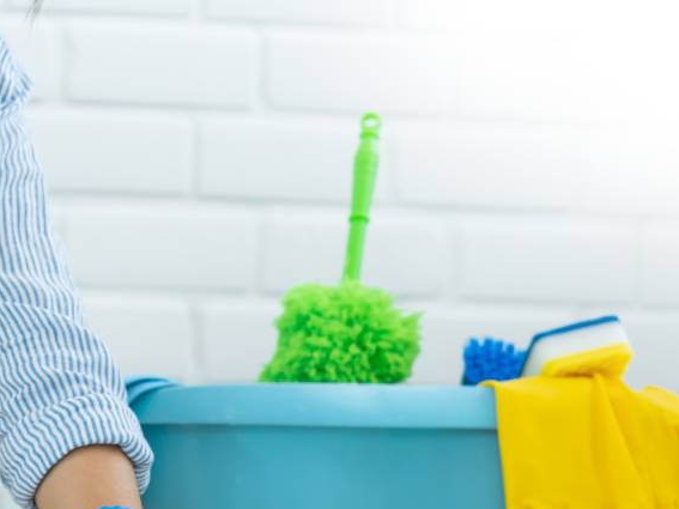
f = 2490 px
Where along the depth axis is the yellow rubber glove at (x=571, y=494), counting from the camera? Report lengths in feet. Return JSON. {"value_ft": 7}
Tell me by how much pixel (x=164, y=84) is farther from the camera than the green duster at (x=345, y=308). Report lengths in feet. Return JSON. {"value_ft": 1}
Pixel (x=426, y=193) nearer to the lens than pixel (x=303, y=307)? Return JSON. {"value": false}
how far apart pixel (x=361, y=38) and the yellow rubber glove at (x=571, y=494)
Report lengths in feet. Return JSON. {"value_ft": 2}
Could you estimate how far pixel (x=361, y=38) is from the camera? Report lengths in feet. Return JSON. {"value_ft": 8}
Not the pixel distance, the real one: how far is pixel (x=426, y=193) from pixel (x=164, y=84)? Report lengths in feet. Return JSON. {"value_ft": 1}
